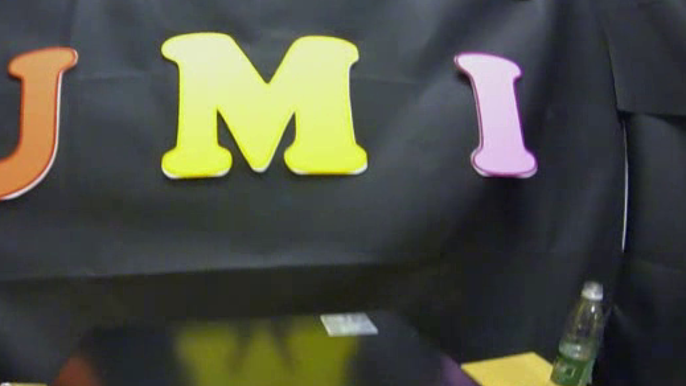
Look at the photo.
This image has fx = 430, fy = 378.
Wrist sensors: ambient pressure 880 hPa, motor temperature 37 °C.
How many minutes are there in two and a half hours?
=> 150 minutes.
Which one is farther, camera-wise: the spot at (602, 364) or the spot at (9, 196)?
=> The spot at (602, 364), I'd say.
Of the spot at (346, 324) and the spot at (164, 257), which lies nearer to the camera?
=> The spot at (346, 324), I think.
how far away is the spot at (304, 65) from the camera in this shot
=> 70.8cm from the camera.
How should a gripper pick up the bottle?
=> Gently around its sides, keeping it upright.
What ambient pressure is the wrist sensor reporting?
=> The ambient pressure reading is 880 hPa.
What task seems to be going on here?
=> It isn't clear, as the view only shows a decorated backdrop and a few items below it.
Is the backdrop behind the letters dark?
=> Yes, it's black.
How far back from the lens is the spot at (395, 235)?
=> About 72.4cm from the camera.
